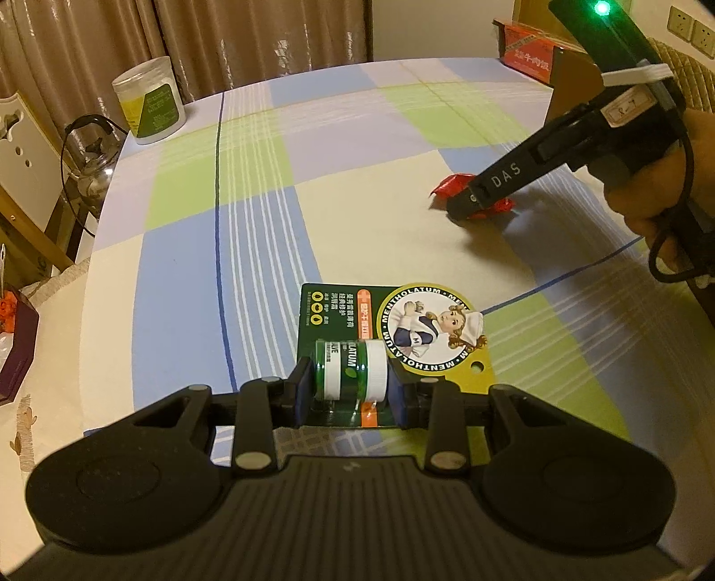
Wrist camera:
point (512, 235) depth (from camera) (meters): 0.249
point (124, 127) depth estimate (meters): 1.041
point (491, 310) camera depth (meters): 0.212
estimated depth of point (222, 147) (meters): 0.336
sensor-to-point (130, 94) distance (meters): 0.297
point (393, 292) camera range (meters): 0.206
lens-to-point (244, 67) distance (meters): 1.119
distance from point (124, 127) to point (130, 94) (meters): 1.089
